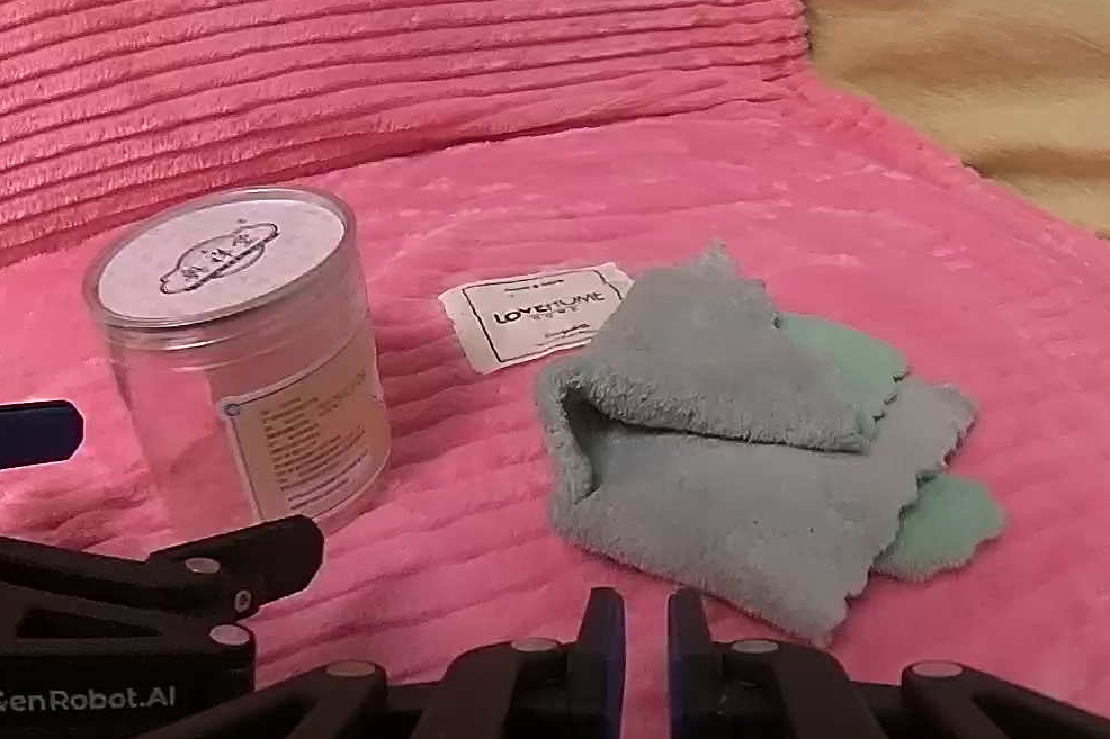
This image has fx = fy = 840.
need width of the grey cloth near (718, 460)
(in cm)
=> 10.8 centimetres
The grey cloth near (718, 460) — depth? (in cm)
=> 23.5 centimetres
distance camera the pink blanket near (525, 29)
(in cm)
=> 54.2 centimetres
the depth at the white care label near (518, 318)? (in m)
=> 0.351 metres
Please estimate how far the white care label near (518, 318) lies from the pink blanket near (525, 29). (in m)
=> 0.305 metres
